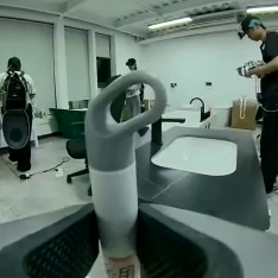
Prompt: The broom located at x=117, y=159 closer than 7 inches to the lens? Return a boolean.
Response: True

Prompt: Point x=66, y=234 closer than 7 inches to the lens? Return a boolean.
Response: True

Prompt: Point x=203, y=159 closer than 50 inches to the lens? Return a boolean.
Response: True

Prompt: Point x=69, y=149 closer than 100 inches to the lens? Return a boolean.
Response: True

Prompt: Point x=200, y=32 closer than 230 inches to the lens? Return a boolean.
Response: True

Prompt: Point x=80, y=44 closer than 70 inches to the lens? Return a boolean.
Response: False

